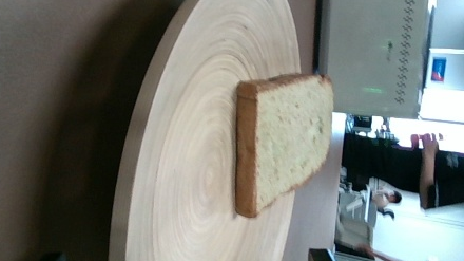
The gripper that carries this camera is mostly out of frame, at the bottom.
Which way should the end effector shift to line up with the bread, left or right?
right
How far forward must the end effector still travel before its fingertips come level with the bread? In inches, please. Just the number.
7.3
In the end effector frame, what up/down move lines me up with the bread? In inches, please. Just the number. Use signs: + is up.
1.5
